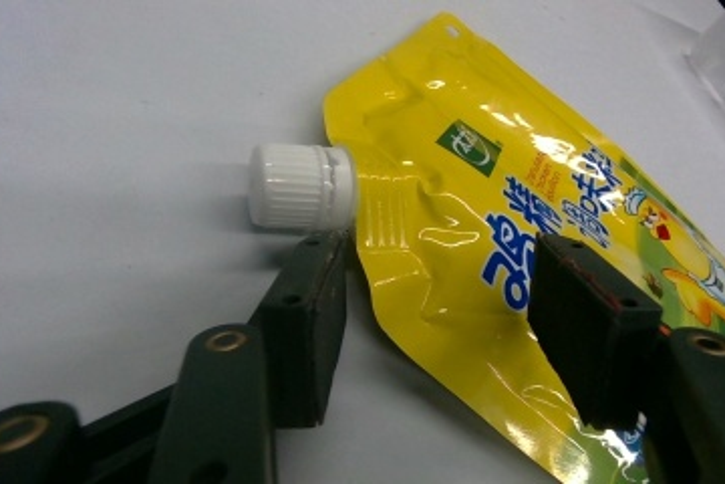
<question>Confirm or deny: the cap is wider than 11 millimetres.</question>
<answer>yes</answer>
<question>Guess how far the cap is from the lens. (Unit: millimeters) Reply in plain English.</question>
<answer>Roughly 99 millimetres from the viewpoint.</answer>
